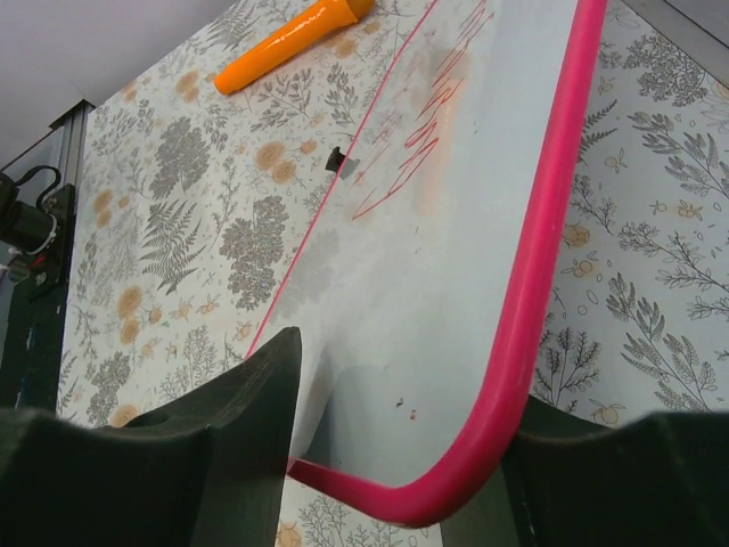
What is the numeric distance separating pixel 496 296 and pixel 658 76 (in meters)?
0.365

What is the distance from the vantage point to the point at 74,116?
824 millimetres

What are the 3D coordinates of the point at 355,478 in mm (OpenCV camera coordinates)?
(-2, 43, 96)

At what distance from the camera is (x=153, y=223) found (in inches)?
22.30

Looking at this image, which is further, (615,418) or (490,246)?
(615,418)

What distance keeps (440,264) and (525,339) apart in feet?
0.127

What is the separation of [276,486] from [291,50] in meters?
0.564

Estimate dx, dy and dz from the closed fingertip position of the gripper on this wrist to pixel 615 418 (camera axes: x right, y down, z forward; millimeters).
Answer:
(153, 65, 118)

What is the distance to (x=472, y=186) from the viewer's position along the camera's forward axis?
0.382 ft

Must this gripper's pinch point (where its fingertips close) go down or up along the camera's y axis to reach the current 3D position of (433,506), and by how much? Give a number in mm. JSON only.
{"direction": "down", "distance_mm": 19}

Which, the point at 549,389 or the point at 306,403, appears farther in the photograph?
the point at 549,389

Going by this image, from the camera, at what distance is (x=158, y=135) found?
2.140 ft

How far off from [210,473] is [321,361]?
0.278ft

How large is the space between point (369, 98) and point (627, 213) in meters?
0.286

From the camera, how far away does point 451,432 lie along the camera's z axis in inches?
3.08

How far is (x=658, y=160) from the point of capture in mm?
318

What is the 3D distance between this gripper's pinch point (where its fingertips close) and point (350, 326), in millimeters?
7

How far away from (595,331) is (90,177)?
74.0 cm

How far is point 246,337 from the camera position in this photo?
0.421m

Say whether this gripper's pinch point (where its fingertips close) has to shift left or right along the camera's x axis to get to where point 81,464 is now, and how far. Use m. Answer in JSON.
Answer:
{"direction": "left", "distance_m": 0.024}

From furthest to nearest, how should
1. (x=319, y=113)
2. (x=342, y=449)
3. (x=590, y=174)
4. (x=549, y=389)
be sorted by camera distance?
(x=319, y=113)
(x=590, y=174)
(x=549, y=389)
(x=342, y=449)

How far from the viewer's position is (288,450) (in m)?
0.123

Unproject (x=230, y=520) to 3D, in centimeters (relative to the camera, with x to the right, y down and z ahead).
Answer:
(-2.3, 4.1, 7.5)

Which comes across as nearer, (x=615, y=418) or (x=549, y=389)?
(x=615, y=418)

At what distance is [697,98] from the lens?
324 millimetres

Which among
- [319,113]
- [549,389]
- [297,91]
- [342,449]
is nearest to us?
[342,449]

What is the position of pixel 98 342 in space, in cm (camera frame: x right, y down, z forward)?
(-31.3, 7.5, 52.1)
